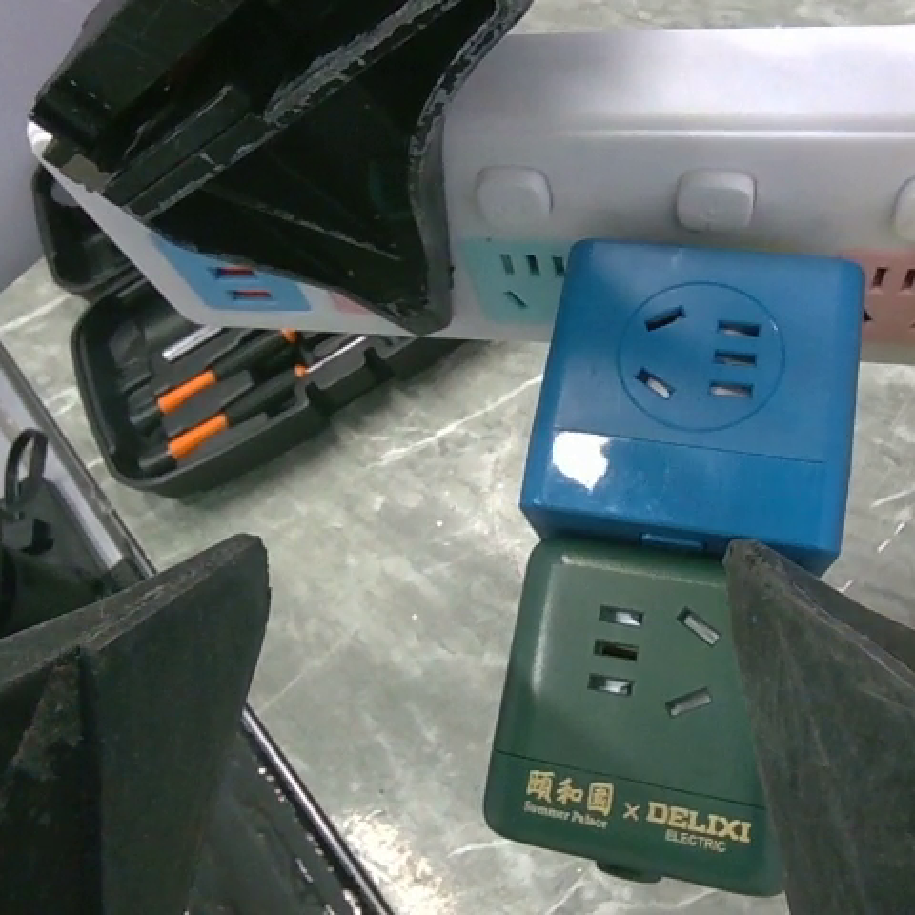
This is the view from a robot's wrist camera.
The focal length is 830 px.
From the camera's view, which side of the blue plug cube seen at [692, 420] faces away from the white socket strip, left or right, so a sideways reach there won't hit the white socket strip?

left

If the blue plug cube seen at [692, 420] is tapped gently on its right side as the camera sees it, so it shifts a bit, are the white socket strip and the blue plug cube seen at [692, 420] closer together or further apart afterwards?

further apart

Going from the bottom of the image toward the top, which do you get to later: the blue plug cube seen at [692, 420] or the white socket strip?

the white socket strip

